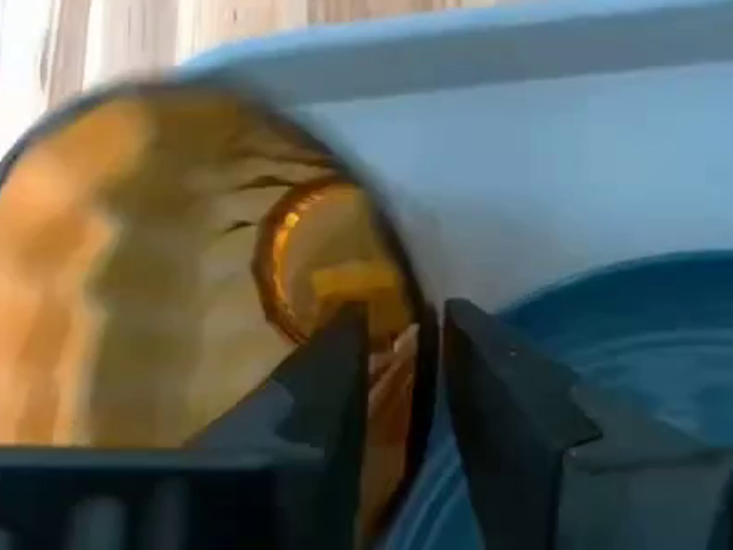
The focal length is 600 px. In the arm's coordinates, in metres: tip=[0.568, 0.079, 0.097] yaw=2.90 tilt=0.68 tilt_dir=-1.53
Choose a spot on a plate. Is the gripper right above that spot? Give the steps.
Plate: at (721, 369)
Spot straight below the gripper: (453, 365)
Offset right in the image ≈ 0.084 m
Offset up in the image ≈ -0.003 m
Image right, in the arm's axes = (cos(yaw), sin(yaw)) = (cos(2.90), sin(2.90)) = (-0.971, 0.239)
Image up, in the arm's axes = (-sin(yaw), cos(yaw)) = (-0.239, -0.971)
Move = offset right · image right + offset up · image up = 0.084 · (-0.971, 0.239) + (-0.003) · (-0.239, -0.971) = (-0.081, 0.023) m
Target = tip + move = (0.568, 0.079) + (-0.081, 0.023) = (0.487, 0.102) m
Distance to move = √((-0.081)² + 0.023²) = 0.084 m
Lined up (within 0.02 m)? 0.084 ≥ 0.02, so no
